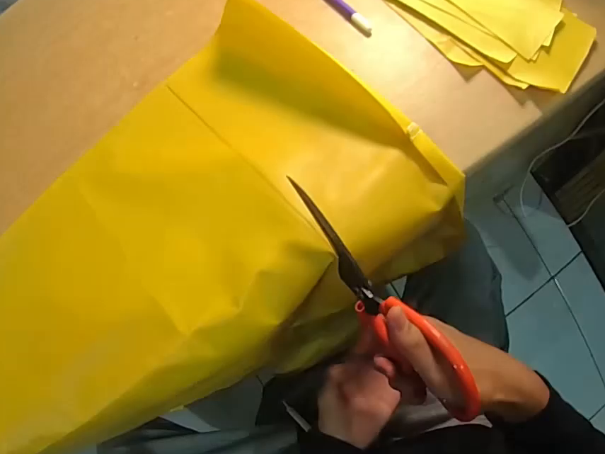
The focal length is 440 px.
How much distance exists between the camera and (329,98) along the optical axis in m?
0.349

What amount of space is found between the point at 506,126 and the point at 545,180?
966 millimetres

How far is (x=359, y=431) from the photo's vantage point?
0.391 metres

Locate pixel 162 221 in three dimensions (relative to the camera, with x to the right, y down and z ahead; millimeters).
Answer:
(-112, -5, 337)

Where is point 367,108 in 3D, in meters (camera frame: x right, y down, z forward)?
(0.056, -0.097, 0.348)

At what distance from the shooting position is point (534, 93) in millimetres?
363

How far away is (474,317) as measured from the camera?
0.572 meters

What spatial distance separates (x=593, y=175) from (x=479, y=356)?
87.3 cm

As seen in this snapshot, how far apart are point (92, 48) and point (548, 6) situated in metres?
0.512

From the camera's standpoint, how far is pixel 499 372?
0.263 meters

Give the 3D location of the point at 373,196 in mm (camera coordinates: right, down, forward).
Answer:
(56, -24, 338)

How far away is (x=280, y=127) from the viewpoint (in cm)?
35.2

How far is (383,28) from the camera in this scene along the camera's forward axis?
1.295ft

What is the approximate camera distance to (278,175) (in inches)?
13.46

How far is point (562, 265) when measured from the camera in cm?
105.9
